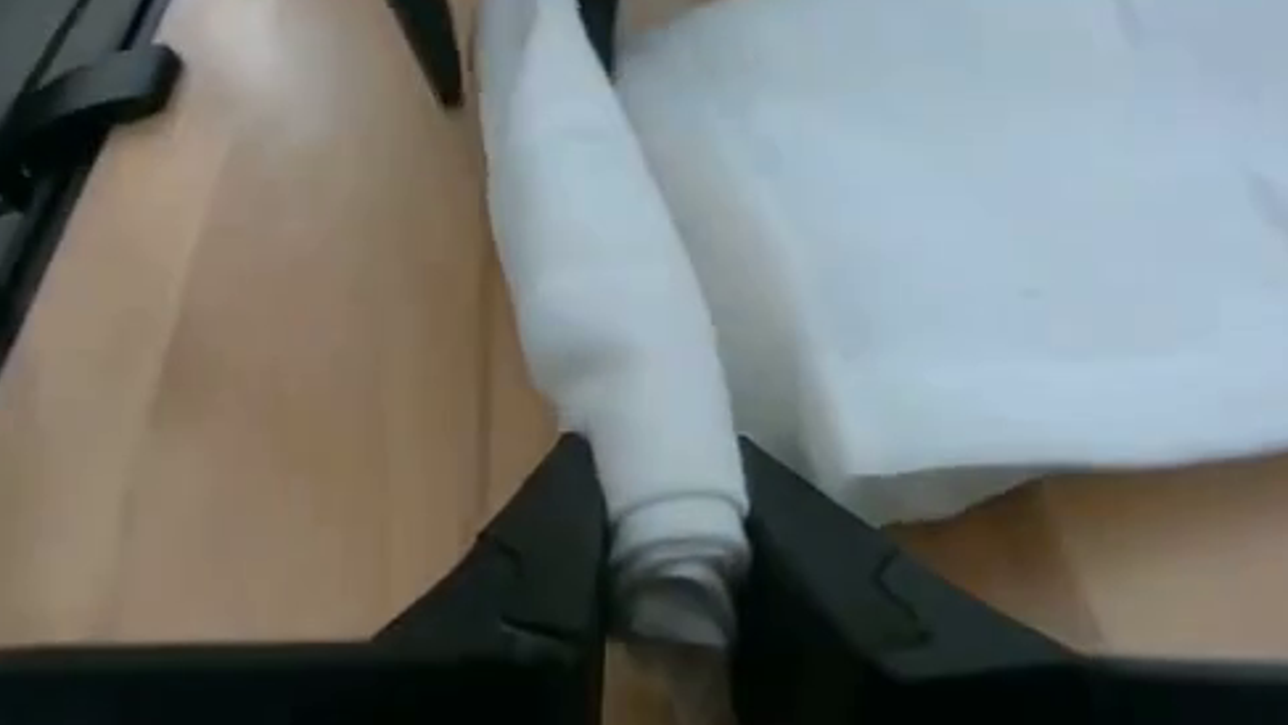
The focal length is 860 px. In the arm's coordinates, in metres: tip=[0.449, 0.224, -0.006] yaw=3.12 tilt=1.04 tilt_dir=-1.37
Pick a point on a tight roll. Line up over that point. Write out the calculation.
Tight roll: at (599, 342)
Where the gripper would land: (669, 463)
Offset right in the picture ≈ -0.002 m
Offset up in the picture ≈ 0.007 m
Picture right, in the arm's axes = (cos(yaw), sin(yaw)) = (cos(3.12), sin(3.12)) = (-1.000, 0.022)
Picture up, in the arm's axes = (-sin(yaw), cos(yaw)) = (-0.022, -1.000)
Move = offset right × picture right + offset up × picture up = -0.002 × (-1.000, 0.022) + 0.007 × (-0.022, -1.000) = (0.002, -0.007) m
Goal = tip + move = (0.449, 0.224) + (0.002, -0.007) = (0.451, 0.217) m
Length of the move = √(0.002² + (-0.007)²) = 0.007 m
Lined up before the move (within 0.02 m)? 0.007 < 0.02, so yes
